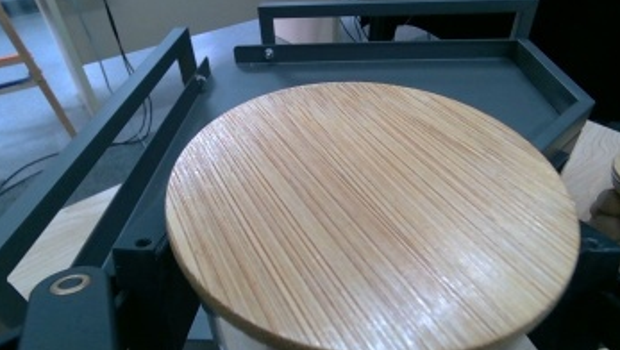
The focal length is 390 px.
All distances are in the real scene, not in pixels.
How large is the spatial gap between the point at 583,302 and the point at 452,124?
1.83 inches

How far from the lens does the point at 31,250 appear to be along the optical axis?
387mm

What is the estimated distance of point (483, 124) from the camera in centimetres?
9.3

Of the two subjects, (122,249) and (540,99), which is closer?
(122,249)

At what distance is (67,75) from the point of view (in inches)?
94.29

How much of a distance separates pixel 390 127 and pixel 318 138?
0.058ft

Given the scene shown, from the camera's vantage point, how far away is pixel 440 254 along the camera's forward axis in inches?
2.51

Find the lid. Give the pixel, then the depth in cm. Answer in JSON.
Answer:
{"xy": [372, 220], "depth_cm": 6.9}

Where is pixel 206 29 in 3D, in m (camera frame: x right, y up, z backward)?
(-0.515, 0.724, -1.922)

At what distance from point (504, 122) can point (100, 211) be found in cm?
40.7

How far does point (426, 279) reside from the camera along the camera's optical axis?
0.060 metres

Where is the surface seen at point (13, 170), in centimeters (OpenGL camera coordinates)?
(-127.2, 1.9, -164.6)

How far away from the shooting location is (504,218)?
0.070m

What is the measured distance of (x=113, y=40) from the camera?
173.0 centimetres

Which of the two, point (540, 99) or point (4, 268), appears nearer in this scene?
point (4, 268)

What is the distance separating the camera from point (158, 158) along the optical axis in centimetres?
26.9

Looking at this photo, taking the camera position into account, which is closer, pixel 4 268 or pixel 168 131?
pixel 4 268
